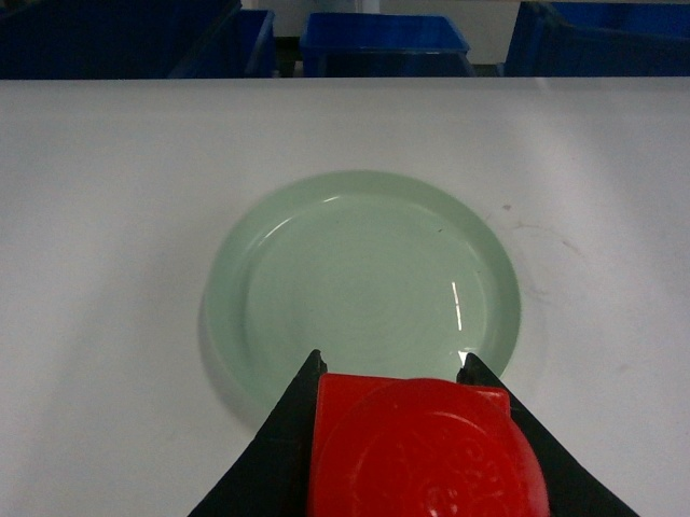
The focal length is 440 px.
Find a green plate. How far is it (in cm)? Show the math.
Location: (370, 268)
Endpoints: (204, 307), (507, 258)
Size in pixels = √((507 - 204)² + (307 - 258)²) = 307 px
Actual size ≈ 18.5 cm
Distance = focal length · actual size / size in pixels = 440 · 18.5 / 307 = 26.5 cm
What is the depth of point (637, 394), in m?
0.241
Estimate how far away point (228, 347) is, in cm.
23.2
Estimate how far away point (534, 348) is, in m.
0.255
